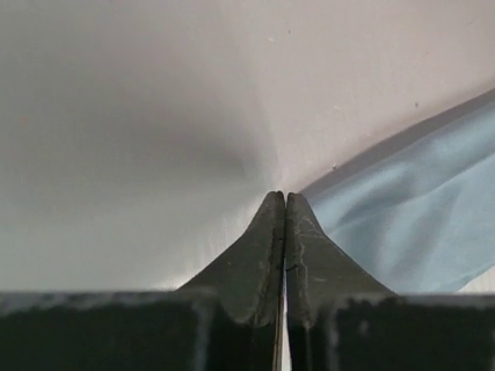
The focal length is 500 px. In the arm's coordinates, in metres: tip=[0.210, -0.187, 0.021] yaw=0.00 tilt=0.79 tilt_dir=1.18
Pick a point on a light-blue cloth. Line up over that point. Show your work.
Light-blue cloth: at (464, 189)
Spot straight below the gripper: (269, 192)
Offset right in the image ≈ 0.079 m
Offset up in the image ≈ -0.007 m
Image right, in the arm's axes = (cos(yaw), sin(yaw)) = (cos(0.00), sin(0.00)) = (1.000, 0.000)
Image up, in the arm's axes = (-sin(yaw), cos(yaw)) = (0.000, 1.000)
Move = offset right × image right + offset up × image up = 0.079 × (1.000, 0.000) + (-0.007) × (0.000, 1.000) = (0.079, -0.007) m
Target = tip + move = (0.210, -0.187) + (0.079, -0.007) = (0.289, -0.194) m
Distance to move = √(0.079² + (-0.007)²) = 0.079 m
Lined up before moving (within 0.02 m)? 0.079 ≥ 0.02, so no
